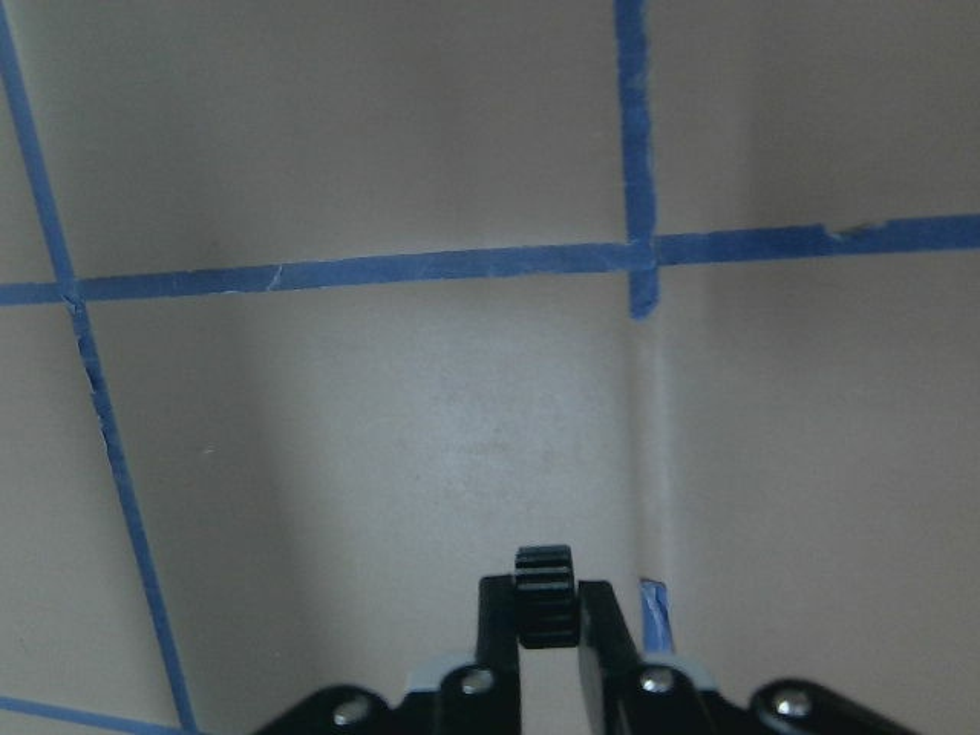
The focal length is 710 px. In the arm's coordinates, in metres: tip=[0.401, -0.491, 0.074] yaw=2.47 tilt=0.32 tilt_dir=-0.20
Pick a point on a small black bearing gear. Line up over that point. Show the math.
Small black bearing gear: pixel (542, 590)
Where the gripper would land: (598, 480)
Offset right in the picture ≈ 0.003 m
Offset up in the picture ≈ 0.016 m (as if seen from straight overhead; perspective puts the point's pixel below the landing spot)
Picture right, in the arm's axes = (cos(yaw), sin(yaw)) = (cos(2.47), sin(2.47)) = (-0.783, 0.622)
Picture up, in the arm's axes = (-sin(yaw), cos(yaw)) = (-0.622, -0.783)
Move = offset right × picture right + offset up × picture up = 0.003 × (-0.783, 0.622) + 0.016 × (-0.622, -0.783) = (-0.012, -0.011) m
New position = tip + move = (0.401, -0.491) + (-0.012, -0.011) = (0.389, -0.502) m
Length of the move = √((-0.012)² + (-0.011)²) = 0.016 m
Already lined up (within 0.02 m)? 0.016 < 0.02, so yes
